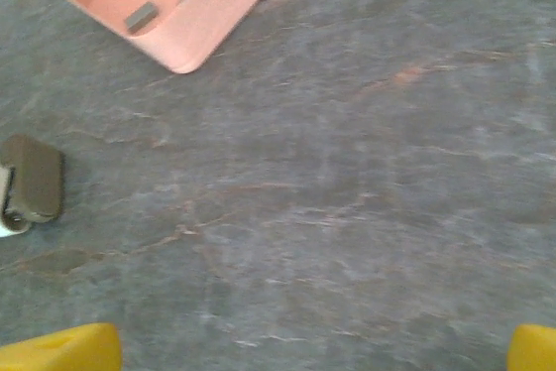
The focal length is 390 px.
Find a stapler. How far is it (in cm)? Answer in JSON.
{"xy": [28, 166], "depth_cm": 24.9}
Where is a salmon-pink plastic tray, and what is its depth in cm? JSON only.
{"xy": [188, 27], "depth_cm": 23.7}
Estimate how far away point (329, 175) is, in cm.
20.2
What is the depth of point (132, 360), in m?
0.200
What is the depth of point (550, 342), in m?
0.079
